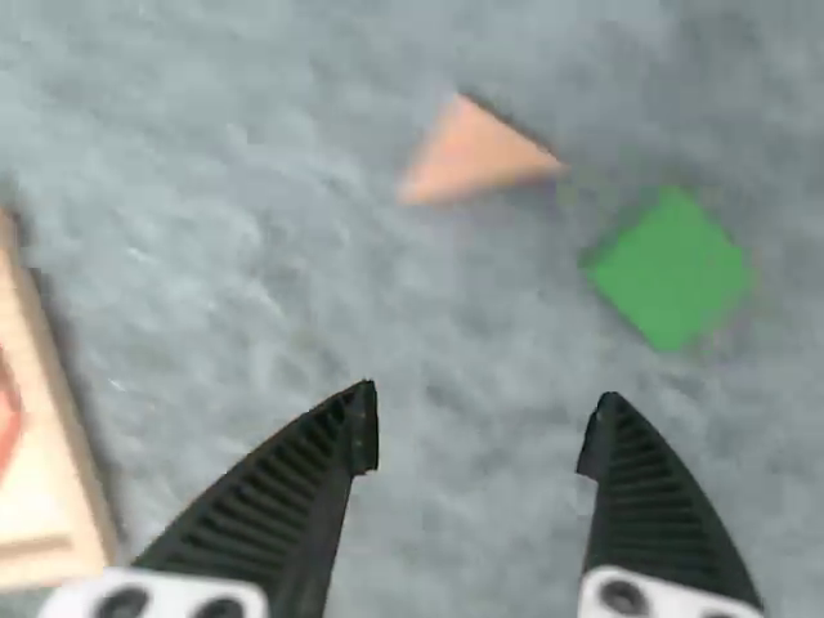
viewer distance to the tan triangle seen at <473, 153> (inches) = 7
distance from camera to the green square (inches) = 7
